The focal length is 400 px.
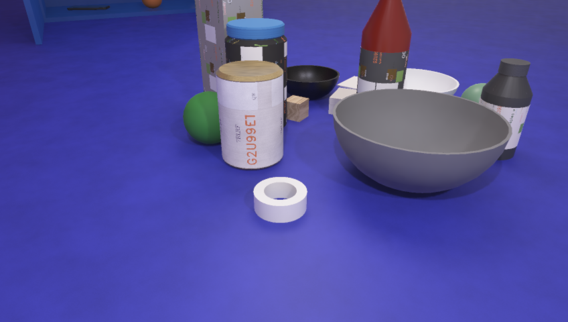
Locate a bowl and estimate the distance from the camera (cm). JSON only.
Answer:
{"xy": [419, 131], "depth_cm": 49.2}

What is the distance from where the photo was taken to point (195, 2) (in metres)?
0.574

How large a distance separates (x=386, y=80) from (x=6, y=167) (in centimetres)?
46.7

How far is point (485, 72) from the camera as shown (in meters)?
0.811

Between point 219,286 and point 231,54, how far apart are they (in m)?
0.297

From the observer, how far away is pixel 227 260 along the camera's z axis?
1.064ft

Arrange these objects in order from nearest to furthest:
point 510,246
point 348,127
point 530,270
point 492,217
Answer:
point 530,270, point 510,246, point 492,217, point 348,127

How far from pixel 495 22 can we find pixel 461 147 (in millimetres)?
1135

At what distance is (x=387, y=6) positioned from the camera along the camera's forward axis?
47.2 cm

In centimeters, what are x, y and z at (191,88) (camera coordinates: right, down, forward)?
(-16.9, -13.2, 71.9)

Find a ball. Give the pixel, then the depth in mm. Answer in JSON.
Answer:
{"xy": [203, 117], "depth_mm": 474}

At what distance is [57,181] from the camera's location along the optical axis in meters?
0.433

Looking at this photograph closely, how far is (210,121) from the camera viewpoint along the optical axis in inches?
18.71

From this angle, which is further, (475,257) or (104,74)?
(104,74)

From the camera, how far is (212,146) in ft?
1.671

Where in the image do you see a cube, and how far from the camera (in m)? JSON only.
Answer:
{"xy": [297, 108], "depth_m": 0.572}

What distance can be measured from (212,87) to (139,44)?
54.3 cm

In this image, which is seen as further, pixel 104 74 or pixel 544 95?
pixel 104 74

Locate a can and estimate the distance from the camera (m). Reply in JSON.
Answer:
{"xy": [250, 113], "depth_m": 0.418}

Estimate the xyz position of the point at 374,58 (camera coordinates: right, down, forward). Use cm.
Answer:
(11.3, -12.7, 49.0)

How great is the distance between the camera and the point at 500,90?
1.469ft
